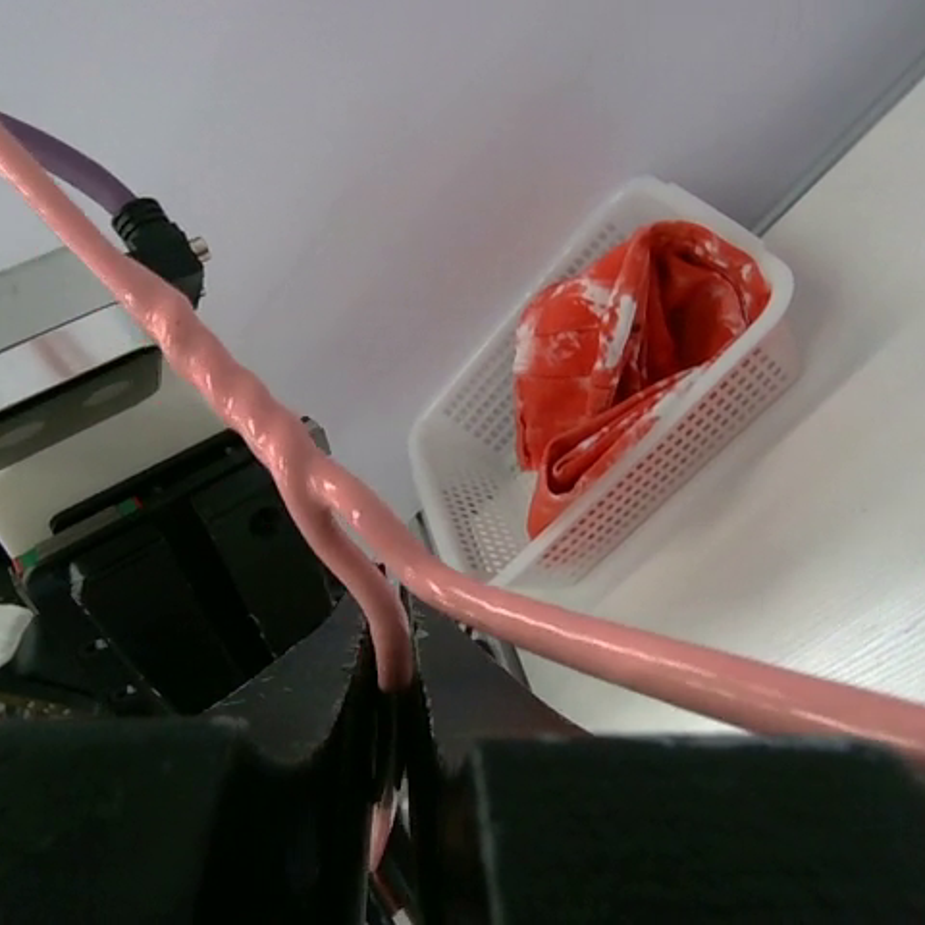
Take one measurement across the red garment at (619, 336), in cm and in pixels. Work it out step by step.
Physical size ≈ 24.4 cm
Opposite edges: (517, 439), (719, 237)
Apparent size = √((719 − 517)² + (439 − 237)²) = 286 px
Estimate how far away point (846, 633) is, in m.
0.482
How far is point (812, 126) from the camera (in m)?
0.693
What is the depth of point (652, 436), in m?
0.531
